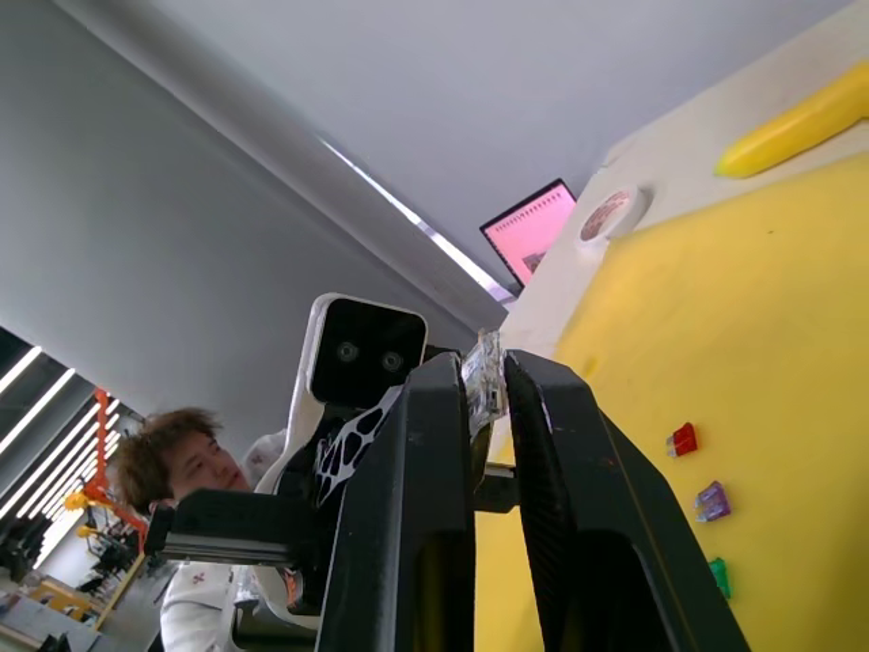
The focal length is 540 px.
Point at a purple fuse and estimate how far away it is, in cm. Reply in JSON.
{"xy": [710, 503], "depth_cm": 26.8}
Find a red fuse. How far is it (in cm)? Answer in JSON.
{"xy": [683, 442], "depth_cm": 31.1}
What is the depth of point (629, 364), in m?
0.421
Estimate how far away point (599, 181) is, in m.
0.810
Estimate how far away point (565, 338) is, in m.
0.554
